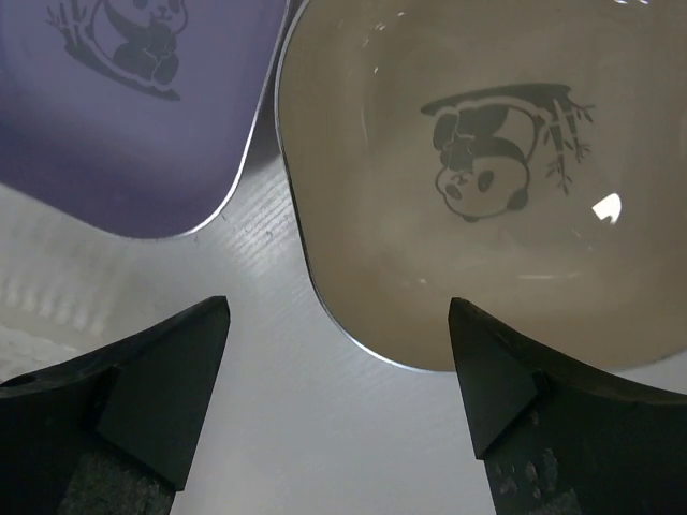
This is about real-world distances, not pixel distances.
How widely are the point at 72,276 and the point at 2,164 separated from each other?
0.249 feet

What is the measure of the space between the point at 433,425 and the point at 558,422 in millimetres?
165

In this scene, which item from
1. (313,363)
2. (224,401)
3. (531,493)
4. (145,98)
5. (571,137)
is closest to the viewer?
(531,493)

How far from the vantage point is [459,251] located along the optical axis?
0.577 feet

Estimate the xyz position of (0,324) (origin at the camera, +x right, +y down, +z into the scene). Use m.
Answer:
(-0.205, 0.041, 0.243)

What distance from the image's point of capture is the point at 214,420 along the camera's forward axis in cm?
25.0

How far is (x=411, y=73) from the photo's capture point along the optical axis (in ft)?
0.492

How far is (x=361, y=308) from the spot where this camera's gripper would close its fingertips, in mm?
20

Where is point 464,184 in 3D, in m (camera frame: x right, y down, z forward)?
(0.043, -0.027, 0.163)

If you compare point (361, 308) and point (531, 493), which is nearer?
point (531, 493)

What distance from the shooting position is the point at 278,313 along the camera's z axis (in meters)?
0.207

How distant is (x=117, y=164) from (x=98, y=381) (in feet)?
0.437

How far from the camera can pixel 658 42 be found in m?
0.133

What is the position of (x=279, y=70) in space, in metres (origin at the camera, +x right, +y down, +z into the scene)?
(-0.023, -0.058, 0.133)

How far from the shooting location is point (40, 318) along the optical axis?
0.780ft

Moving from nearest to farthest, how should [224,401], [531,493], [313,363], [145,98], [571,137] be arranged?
[531,493]
[571,137]
[145,98]
[313,363]
[224,401]

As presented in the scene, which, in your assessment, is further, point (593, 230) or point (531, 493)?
point (593, 230)

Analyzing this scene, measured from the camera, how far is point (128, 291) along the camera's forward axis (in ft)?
0.717

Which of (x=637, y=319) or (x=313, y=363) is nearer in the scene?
(x=637, y=319)

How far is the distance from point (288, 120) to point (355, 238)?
2.22 inches

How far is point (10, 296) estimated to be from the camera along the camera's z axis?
0.234m

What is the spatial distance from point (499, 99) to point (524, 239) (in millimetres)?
56

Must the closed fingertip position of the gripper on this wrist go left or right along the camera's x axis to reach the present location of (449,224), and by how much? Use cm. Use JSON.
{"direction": "right", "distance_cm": 4.5}

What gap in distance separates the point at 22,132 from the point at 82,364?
0.464 feet

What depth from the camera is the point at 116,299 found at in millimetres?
222

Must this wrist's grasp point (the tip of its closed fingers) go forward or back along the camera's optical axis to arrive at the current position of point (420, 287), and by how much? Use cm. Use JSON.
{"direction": "forward", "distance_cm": 3.6}

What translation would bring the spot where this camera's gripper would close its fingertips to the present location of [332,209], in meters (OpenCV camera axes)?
(-0.002, -0.036, 0.014)
